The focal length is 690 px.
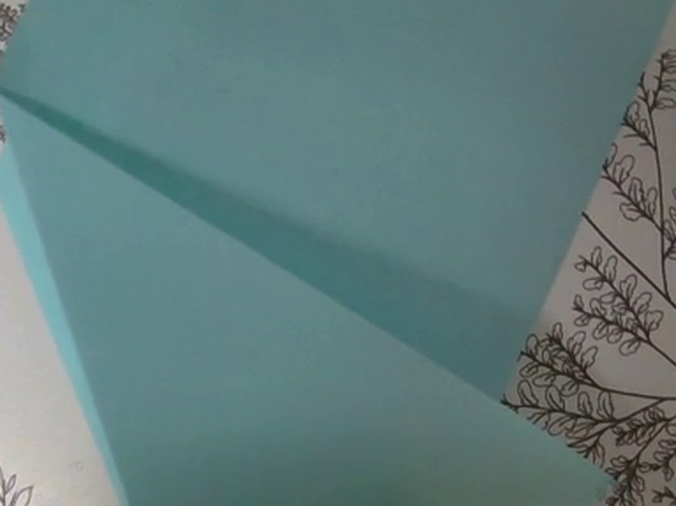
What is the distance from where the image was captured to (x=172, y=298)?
9.9 centimetres

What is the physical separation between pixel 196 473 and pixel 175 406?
0.010 m

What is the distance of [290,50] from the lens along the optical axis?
120 mm

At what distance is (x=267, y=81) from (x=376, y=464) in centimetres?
6.6

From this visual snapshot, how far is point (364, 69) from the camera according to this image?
122mm

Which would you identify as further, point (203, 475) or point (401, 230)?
point (401, 230)

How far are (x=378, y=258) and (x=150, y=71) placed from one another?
0.050 m

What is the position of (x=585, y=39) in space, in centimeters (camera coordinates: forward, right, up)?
(12.8, 4.4, 3.8)

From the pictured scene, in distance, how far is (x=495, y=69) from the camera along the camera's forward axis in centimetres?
12.5

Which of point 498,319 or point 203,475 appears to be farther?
point 498,319

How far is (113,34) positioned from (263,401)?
0.221 feet

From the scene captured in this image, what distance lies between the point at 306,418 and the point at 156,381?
0.022 m

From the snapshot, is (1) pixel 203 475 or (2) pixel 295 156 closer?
(1) pixel 203 475

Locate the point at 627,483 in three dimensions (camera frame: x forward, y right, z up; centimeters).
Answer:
(12.1, 5.1, -4.1)

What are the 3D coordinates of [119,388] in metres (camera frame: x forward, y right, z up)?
(0.095, -0.031, -0.019)

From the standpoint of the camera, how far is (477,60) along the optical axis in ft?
0.410

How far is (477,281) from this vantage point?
0.121 meters

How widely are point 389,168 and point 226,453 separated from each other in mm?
55

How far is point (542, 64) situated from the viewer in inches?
4.98

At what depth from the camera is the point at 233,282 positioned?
0.102m

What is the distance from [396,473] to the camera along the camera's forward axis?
0.341 ft
